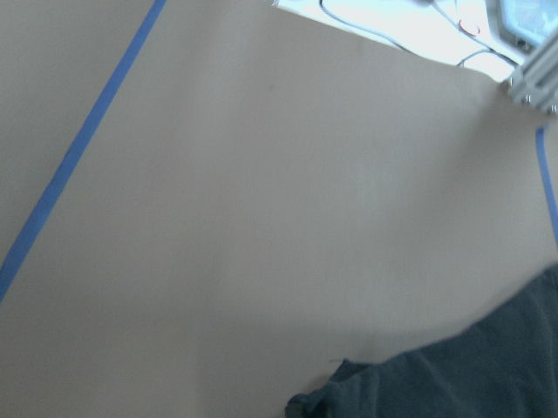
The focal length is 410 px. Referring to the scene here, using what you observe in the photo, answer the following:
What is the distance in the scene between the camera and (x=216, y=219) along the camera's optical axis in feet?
0.93

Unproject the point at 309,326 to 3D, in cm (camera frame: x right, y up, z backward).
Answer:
(2.0, -7.5, -26.1)

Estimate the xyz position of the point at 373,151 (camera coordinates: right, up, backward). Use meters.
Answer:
(0.081, 0.052, -0.351)

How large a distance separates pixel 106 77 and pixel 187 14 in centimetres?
11.1

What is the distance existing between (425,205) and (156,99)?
233mm

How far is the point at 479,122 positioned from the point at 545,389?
0.826ft

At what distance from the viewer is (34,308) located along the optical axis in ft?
0.75

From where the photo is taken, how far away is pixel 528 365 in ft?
0.87

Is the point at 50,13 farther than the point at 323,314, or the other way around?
the point at 50,13

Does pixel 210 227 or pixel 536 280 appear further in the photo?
pixel 536 280

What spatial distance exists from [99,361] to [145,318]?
3.2 centimetres

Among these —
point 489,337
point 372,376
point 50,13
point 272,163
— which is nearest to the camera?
point 372,376

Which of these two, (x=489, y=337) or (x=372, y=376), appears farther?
(x=489, y=337)

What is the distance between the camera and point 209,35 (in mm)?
373

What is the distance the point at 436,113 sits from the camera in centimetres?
39.5

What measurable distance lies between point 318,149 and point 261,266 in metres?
0.12

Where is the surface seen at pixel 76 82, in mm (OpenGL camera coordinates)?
(-156, 99, -311)

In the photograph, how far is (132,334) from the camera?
23.4 centimetres

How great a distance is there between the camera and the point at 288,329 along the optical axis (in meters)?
0.26

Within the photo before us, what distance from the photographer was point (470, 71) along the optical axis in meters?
0.44

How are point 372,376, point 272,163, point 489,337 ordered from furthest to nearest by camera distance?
point 272,163 → point 489,337 → point 372,376

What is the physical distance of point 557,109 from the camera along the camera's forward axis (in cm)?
42.8

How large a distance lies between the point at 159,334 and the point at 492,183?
0.31 meters
